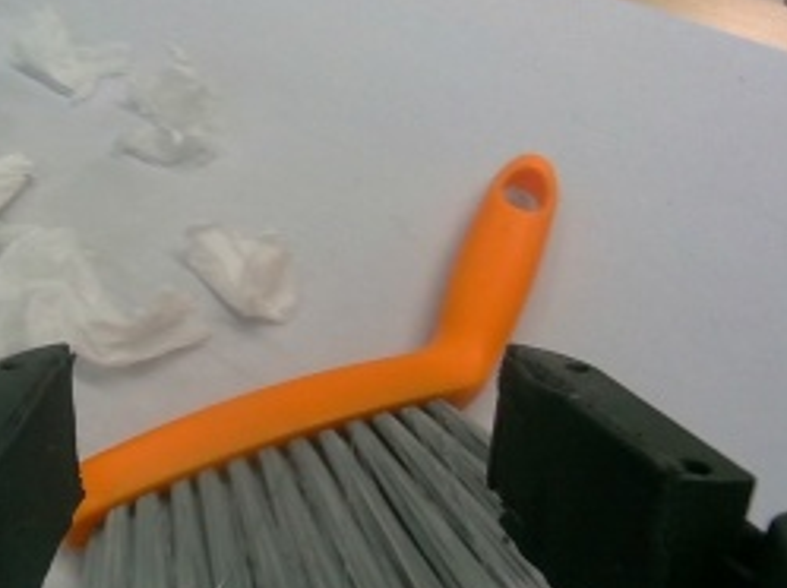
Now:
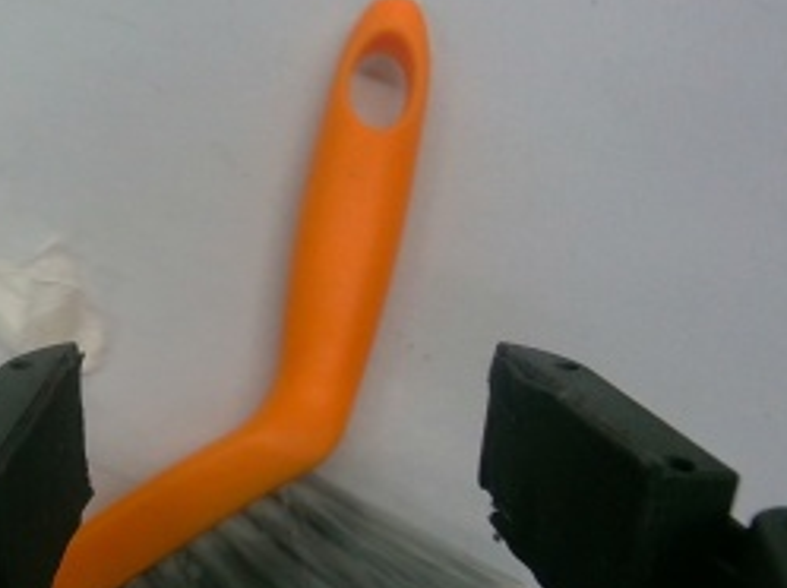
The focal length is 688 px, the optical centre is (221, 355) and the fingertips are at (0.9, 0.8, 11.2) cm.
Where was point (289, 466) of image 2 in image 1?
[446, 383]
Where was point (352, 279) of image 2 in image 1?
[500, 286]
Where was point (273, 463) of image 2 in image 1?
[432, 378]
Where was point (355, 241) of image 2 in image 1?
[504, 264]
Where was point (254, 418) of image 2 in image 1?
[418, 352]
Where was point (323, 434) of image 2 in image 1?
[474, 371]
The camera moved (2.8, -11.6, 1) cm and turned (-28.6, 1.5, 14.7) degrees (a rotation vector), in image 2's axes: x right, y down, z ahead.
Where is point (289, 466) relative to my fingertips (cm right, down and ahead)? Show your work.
Same point in image 1: (446, 383)
Lens distortion: small
With the camera's turn undone = (446, 383) rotated by (28.6, -1.5, -14.7) degrees = (407, -47)
Disparity in y = -47 − 466 = -513 px
Pixels from centre = -47 − 355 = -402 px
Depth = (focal length × move down − pixels from centre × move ahead) ÷ disparity = (688 × (-11.6) − (-402) × 1) ÷ (-513) = (-7980.8 − (-402)) ÷ (-513) = -7578.8 ÷ (-513) = 14.8 cm
Right of the camera = (x − centre x) × depth ÷ focal length = (289 − 221) × 14.8 ÷ 688 = 1.5 cm
Down from the camera = (y − centre y) × depth ÷ focal length = (466 − 355) × 14.8 ÷ 688 = 2.4 cm
Offset = (right, down, depth) − fingertips = (1.5, 2.4, 14.8) − (0.9, 0.8, 11.2) = (0.6, 1.6, 3.6) cm
Would the fingertips close on that exact spot? no
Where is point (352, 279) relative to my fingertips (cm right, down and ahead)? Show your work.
Same point in image 1: (500, 286)
Lens distortion: small
With the camera's turn undone = (500, 286) rotated by (28.6, -1.5, -14.7) degrees = (458, -199)
Disparity in y = -199 − 279 = -478 px
Pixels from centre = -199 − 355 = -554 px
Depth = (focal length × move down − pixels from centre × move ahead) ÷ disparity = (688 × (-11.6) − (-554) × 1) ÷ (-478) = (-7980.8 − (-554)) ÷ (-478) = -7426.8 ÷ (-478) = 15.5 cm
Right of the camera = (x − centre x) × depth ÷ focal length = (352 − 221) × 15.5 ÷ 688 = 3.0 cm
Down from the camera = (y − centre y) × depth ÷ focal length = (279 − 355) × 15.5 ÷ 688 = -1.7 cm
Offset = (right, down, depth) − fingertips = (3.0, -1.7, 15.5) − (0.9, 0.8, 11.2) = (2.1, -2.5, 4.3) cm
Would the fingertips close on that exact spot? no
